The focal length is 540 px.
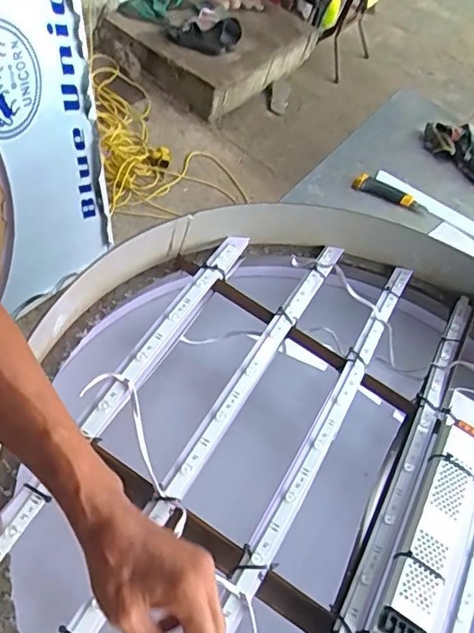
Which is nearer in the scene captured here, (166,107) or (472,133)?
(472,133)

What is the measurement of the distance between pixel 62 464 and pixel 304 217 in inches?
24.66

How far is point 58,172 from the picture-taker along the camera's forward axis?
161.2 cm

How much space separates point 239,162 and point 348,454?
202.6cm

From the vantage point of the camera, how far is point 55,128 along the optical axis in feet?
5.121

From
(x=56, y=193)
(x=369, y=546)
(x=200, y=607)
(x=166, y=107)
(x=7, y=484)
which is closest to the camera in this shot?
(x=200, y=607)

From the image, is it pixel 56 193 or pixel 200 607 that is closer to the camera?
pixel 200 607

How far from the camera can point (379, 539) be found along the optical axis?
0.567m

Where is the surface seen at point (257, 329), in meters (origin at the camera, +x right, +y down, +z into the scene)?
(0.027, 0.022, 0.754)

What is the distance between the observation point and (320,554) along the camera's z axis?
0.708 meters

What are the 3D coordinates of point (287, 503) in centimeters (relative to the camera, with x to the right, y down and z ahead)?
(5.5, 20.1, 55.7)

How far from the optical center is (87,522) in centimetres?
35.5

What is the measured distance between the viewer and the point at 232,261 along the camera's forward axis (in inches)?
31.60

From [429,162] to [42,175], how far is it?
1.044 metres

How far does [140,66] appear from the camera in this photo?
2.564 metres

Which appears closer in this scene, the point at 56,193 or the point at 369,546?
the point at 369,546

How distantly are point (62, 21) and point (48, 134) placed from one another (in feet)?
0.905

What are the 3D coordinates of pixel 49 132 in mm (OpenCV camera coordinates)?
(-526, -504, 1559)

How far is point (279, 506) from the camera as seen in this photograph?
0.554 m

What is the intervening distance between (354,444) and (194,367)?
250 mm

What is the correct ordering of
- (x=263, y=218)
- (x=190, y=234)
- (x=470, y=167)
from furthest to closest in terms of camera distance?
(x=470, y=167), (x=263, y=218), (x=190, y=234)

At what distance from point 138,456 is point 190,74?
2.273 meters

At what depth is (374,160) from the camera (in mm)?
1243
